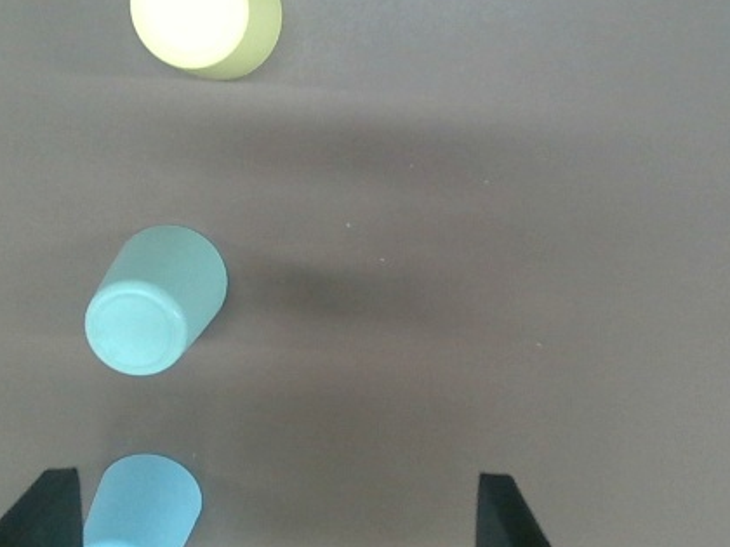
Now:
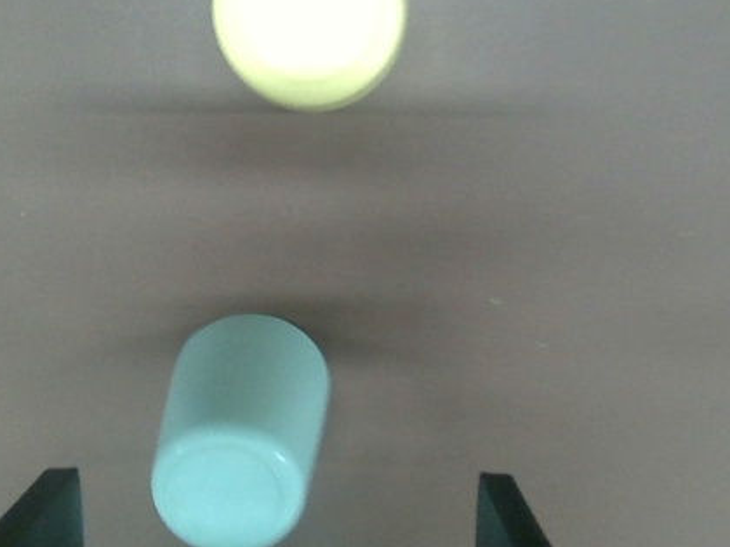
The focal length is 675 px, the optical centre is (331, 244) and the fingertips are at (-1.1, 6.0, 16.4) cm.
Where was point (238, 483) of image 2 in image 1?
[145, 323]
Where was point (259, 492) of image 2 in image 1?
[158, 333]
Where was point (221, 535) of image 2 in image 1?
[130, 361]
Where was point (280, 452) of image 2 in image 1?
[177, 310]
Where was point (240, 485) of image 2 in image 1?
[146, 325]
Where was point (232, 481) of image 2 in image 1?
[139, 323]
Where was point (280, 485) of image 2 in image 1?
[172, 329]
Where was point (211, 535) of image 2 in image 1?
[123, 360]
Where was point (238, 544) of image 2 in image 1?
[142, 369]
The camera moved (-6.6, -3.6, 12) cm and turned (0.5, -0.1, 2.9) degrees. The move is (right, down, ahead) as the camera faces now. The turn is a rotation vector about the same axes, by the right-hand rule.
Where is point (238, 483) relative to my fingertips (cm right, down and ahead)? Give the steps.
Match in image 1: (145, 323)
Lens distortion: small
Corrected for the turn = (145, 323) rotated by (-0.5, 0.1, -2.9) degrees = (150, 338)
Shift in y = 338 − 483 = -145 px
Pixels from centre = 338 − 244 = 94 px
Depth = (focal length × move down − pixels from centre × move ahead) ÷ shift = (675 × (-3.6) − 94 × 12) ÷ (-145) = (-2430 − 1128) ÷ (-145) = -3558 ÷ (-145) = 24.5 cm
Right of the camera = (x − centre x) × depth ÷ focal length = (238 − 331) × 24.5 ÷ 675 = -3.4 cm
Down from the camera = (y − centre y) × depth ÷ focal length = (483 − 244) × 24.5 ÷ 675 = 8.7 cm
From the fingertips = (right, down, depth) − fingertips = (-3.4, 8.7, 24.5) − (-1.1, 6.0, 16.4) = (-2.3, 2.7, 8.1) cm
Between the fingers? no
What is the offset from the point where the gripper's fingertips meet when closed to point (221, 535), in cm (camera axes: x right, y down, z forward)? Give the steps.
Match in image 1: (130, 361)
Lens distortion: small
Corrected for the turn = (130, 361) rotated by (-0.5, 0.1, -2.9) degrees = (137, 377)
Shift in y = 377 − 535 = -158 px
Pixels from centre = 377 − 244 = 133 px
Depth = (focal length × move down − pixels from centre × move ahead) ÷ shift = (675 × (-3.6) − 133 × 12) ÷ (-158) = (-2430 − 1596) ÷ (-158) = -4026 ÷ (-158) = 25.5 cm
Right of the camera = (x − centre x) × depth ÷ focal length = (221 − 331) × 25.5 ÷ 675 = -4.2 cm
Down from the camera = (y − centre y) × depth ÷ focal length = (535 − 244) × 25.5 ÷ 675 = 11.0 cm
From the fingertips = (right, down, depth) − fingertips = (-4.2, 11.0, 25.5) − (-1.1, 6.0, 16.4) = (-3.1, 5.0, 9.1) cm
Between the fingers? no
